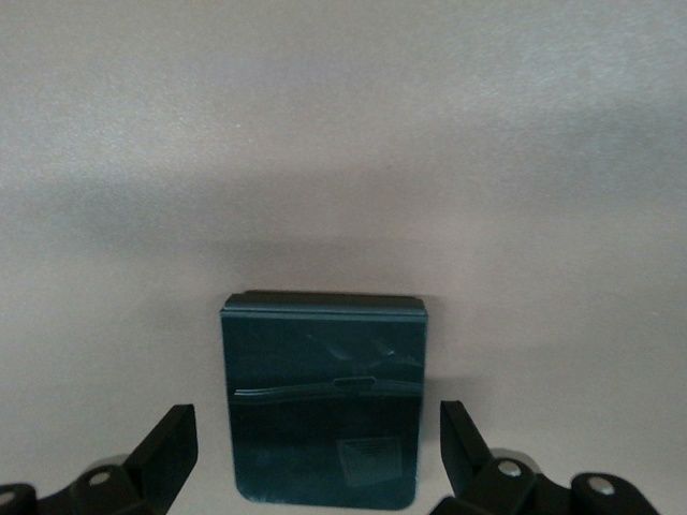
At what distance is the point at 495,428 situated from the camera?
161 millimetres

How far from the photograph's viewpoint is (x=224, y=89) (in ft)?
0.445

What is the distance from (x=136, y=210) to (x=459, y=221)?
0.373 feet

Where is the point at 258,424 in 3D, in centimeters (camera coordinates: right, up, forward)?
(-3.1, -5.8, 14.5)

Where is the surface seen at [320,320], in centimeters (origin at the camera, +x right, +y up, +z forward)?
(-0.8, -2.0, 13.5)

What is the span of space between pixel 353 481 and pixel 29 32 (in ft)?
0.617

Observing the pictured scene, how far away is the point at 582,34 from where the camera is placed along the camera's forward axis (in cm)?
12.5

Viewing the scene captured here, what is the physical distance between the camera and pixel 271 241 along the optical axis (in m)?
0.148

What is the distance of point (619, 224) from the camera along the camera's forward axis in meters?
0.138

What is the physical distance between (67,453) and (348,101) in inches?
7.25

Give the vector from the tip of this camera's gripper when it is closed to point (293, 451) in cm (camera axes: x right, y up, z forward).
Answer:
(-0.8, -0.9, -1.6)

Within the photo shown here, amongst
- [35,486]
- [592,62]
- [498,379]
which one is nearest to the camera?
[592,62]

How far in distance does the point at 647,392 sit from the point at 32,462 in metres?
0.251

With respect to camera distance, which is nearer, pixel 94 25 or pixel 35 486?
pixel 94 25

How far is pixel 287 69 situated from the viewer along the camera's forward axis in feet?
0.435

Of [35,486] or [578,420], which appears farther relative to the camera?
[35,486]

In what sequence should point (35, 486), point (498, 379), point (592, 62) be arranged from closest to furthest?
1. point (592, 62)
2. point (498, 379)
3. point (35, 486)

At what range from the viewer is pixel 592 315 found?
14.6cm

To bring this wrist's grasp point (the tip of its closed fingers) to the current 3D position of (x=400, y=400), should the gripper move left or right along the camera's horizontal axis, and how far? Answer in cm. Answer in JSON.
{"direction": "right", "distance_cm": 2.9}

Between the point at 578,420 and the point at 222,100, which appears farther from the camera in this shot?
the point at 578,420

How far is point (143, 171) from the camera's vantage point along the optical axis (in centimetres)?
14.4

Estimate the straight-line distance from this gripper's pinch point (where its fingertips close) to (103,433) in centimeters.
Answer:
9.2

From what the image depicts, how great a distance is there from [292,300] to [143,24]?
10.2 centimetres

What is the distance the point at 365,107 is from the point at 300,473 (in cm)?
13.0

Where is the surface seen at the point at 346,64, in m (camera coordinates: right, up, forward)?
(0.000, 0.062, 0.131)

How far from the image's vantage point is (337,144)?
138 mm

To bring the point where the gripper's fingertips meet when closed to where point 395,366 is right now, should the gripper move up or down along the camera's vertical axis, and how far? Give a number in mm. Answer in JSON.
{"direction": "up", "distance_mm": 24}
